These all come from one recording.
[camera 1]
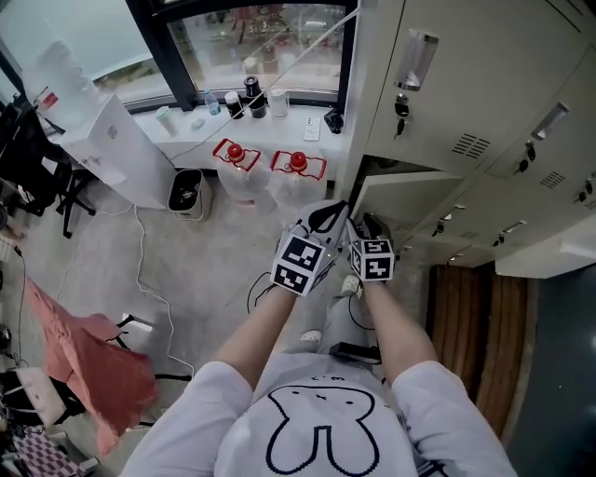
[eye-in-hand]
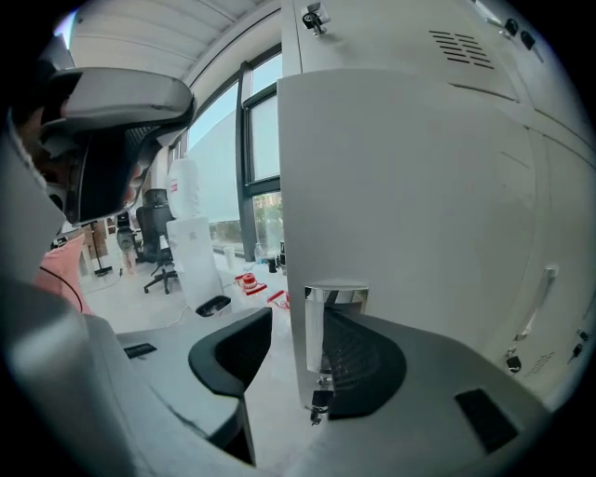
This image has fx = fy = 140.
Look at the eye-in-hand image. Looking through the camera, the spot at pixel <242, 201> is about 4 ft away.
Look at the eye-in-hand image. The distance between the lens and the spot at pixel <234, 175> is 4 ft.
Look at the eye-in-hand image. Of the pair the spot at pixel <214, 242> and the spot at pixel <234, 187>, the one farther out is the spot at pixel <214, 242>.
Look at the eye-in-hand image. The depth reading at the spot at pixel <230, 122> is 4 ft.
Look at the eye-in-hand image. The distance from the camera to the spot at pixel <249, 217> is 4 ft.
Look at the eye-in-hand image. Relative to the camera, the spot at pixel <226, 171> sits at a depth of 4 ft.
